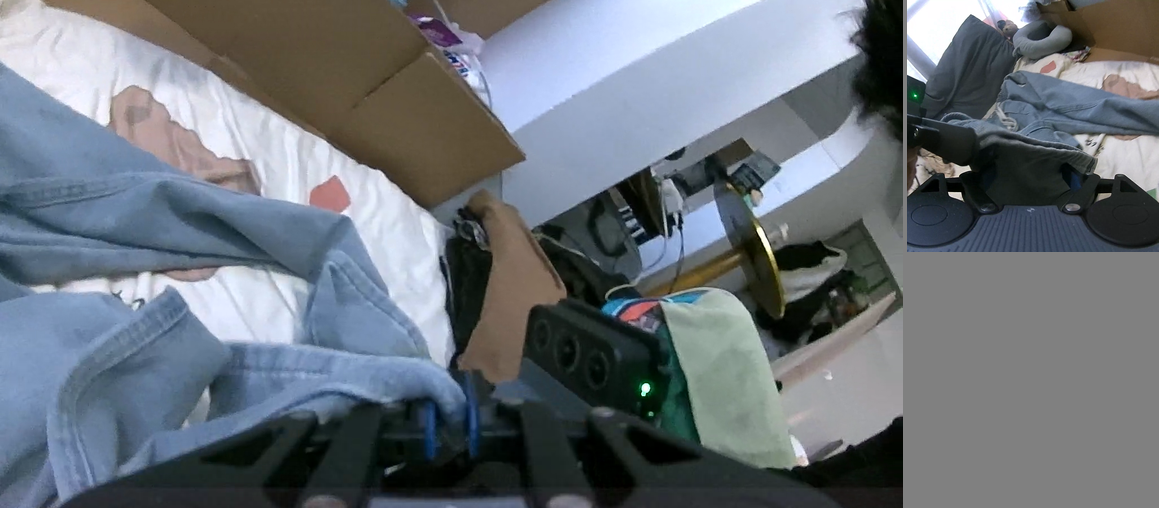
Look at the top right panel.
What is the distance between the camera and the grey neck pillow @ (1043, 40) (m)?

0.555

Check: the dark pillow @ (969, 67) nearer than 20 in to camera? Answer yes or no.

no

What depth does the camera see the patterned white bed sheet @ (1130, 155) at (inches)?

8.6

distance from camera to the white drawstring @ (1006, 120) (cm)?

49.0

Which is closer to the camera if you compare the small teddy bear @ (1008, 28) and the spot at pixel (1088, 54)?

spot at pixel (1088, 54)

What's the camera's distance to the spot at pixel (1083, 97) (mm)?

355

